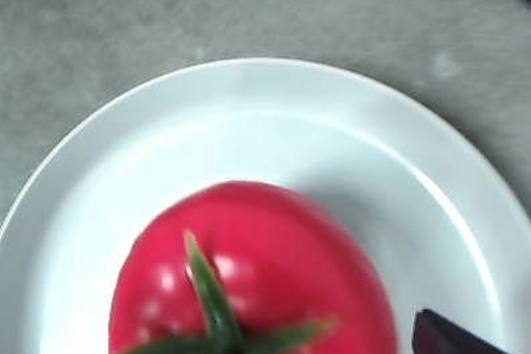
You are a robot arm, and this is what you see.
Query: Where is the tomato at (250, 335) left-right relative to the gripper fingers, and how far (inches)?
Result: 0.4 to the right
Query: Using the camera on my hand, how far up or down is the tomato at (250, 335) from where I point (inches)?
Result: 0.5 down
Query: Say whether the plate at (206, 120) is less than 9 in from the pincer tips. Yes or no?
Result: Yes
